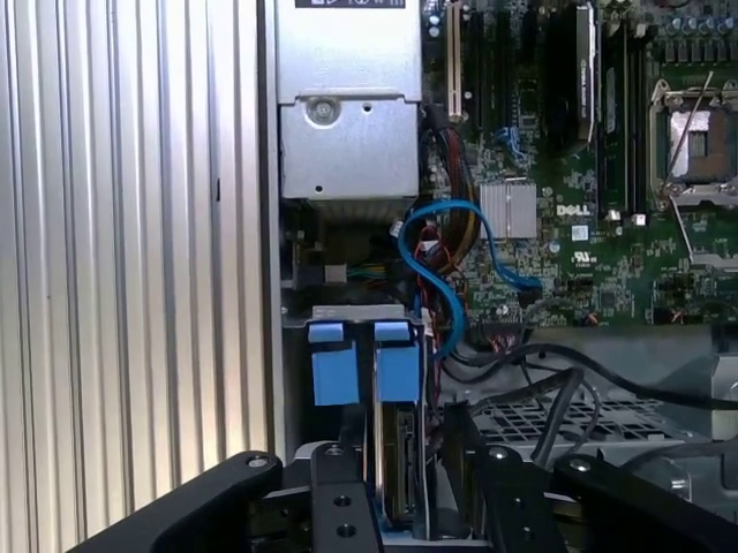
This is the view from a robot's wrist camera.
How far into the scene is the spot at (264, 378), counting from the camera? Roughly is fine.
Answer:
0.37 m.
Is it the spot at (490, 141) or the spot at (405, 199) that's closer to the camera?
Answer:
The spot at (405, 199).
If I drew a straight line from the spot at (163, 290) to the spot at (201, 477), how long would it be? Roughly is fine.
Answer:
0.30 m.
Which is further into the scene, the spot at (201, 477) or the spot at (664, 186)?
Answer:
The spot at (664, 186).
